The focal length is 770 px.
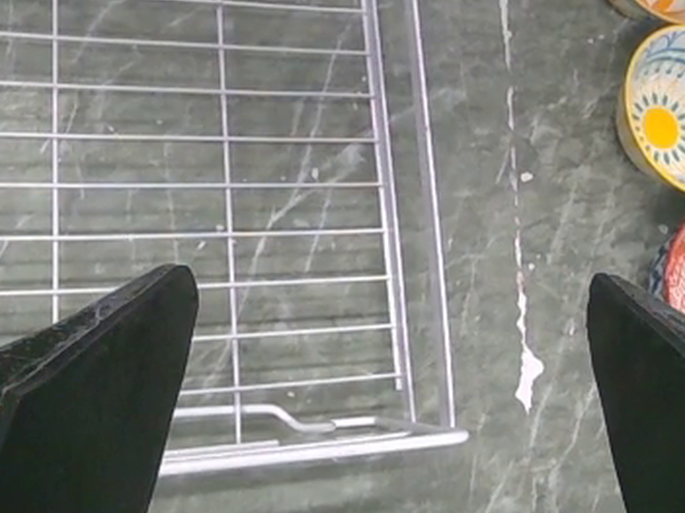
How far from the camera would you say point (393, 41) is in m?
0.493

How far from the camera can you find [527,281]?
1.624 feet

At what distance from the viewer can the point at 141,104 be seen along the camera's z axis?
445mm

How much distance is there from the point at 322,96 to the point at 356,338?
150 mm

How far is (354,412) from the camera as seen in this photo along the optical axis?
0.455 metres

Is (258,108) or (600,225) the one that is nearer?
(258,108)

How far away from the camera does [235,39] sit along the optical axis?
1.524 feet

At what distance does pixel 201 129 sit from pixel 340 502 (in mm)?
229

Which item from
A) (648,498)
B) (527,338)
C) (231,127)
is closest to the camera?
(648,498)

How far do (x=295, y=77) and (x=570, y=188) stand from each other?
0.660 feet

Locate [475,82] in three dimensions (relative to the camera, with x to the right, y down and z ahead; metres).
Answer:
(0.090, -0.117, 0.505)

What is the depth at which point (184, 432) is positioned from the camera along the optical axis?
0.428 metres

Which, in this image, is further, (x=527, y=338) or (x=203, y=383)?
(x=527, y=338)

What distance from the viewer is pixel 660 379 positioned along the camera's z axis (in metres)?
0.105

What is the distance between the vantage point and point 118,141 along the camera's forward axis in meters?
0.439

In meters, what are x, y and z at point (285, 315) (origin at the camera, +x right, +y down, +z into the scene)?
(-0.032, 0.033, 0.452)

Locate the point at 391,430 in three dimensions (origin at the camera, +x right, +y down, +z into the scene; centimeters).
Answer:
(2.9, 10.1, 46.0)

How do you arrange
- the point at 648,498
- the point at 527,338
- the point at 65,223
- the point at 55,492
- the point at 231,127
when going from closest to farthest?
the point at 55,492 < the point at 648,498 < the point at 65,223 < the point at 231,127 < the point at 527,338

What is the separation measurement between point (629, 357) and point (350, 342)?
345mm

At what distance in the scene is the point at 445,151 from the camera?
49.3 cm

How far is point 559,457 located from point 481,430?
5.6 centimetres

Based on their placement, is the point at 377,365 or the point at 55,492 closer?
the point at 55,492
